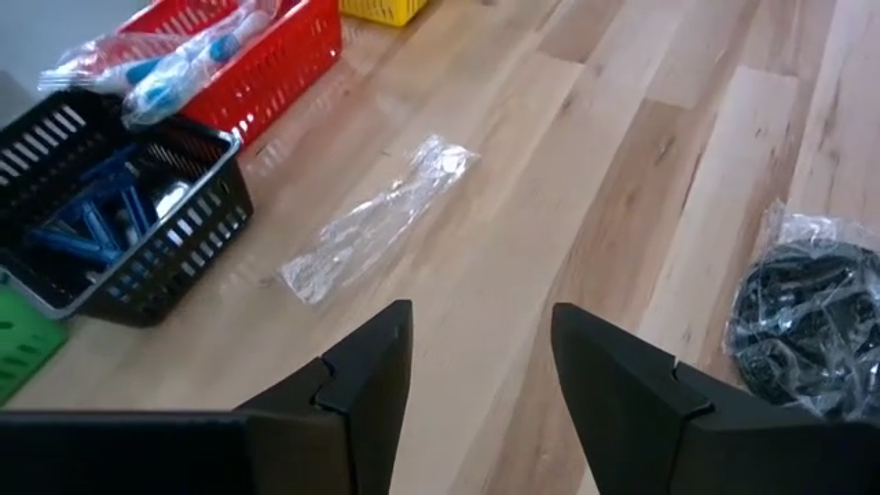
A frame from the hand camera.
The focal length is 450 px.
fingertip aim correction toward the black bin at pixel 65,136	25.4 cm left; 2.8 cm up.
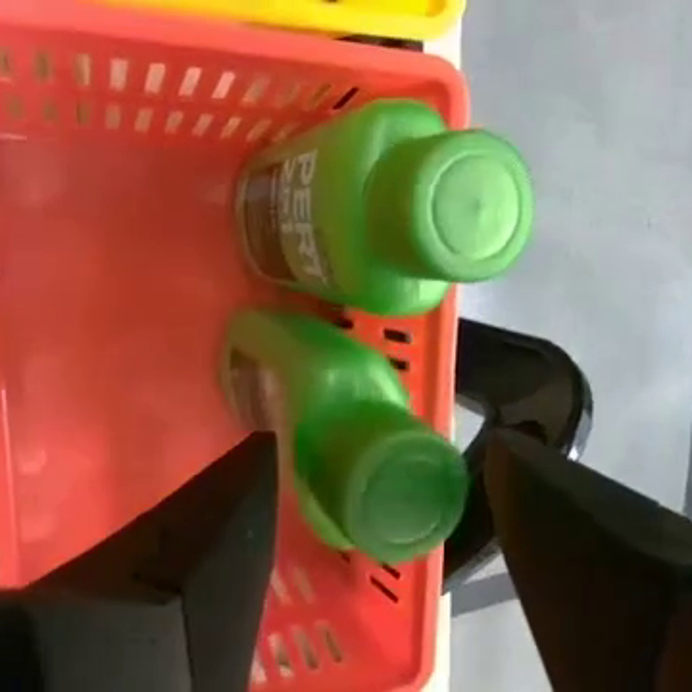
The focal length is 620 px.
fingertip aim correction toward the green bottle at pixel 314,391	1.4 cm left; 0.7 cm up.
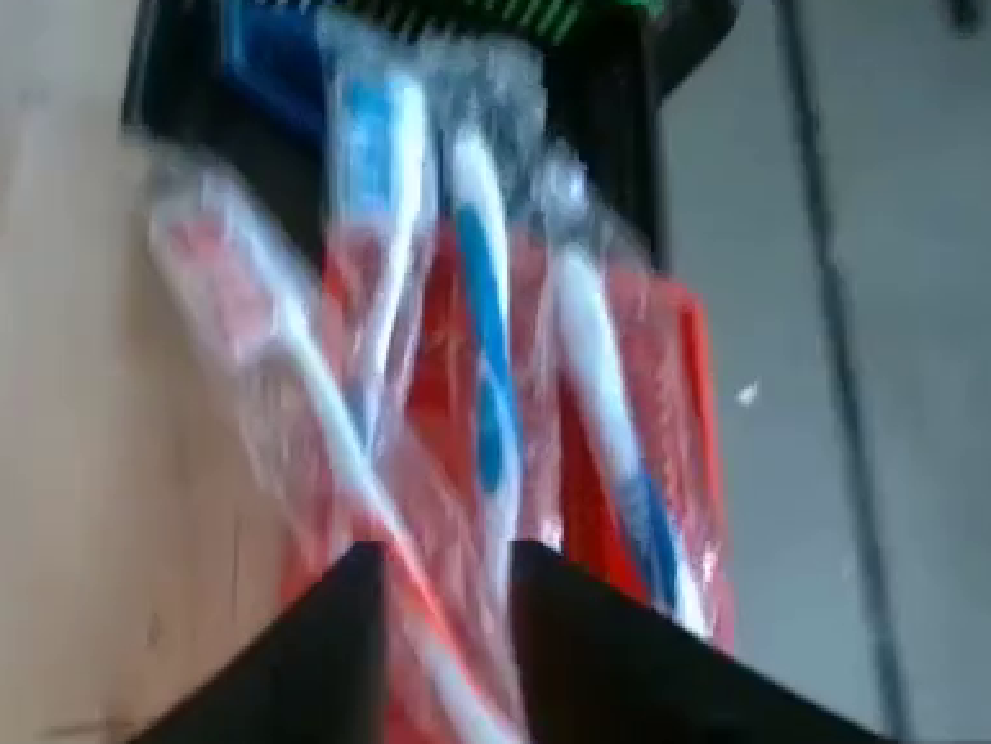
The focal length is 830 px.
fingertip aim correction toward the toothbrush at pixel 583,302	3.9 cm right; 1.2 cm up.
